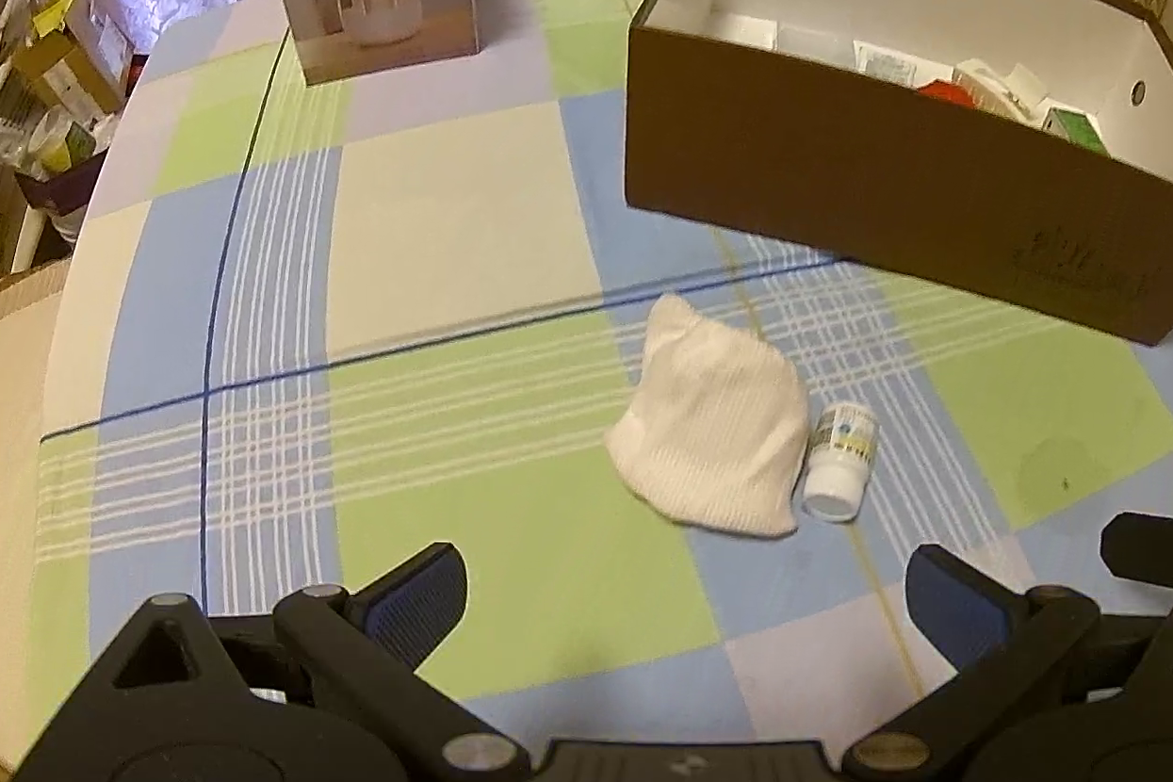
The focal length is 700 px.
The width of the small bottle is 2.9 centimetres.
The small bottle is at a depth of 28.5 centimetres.
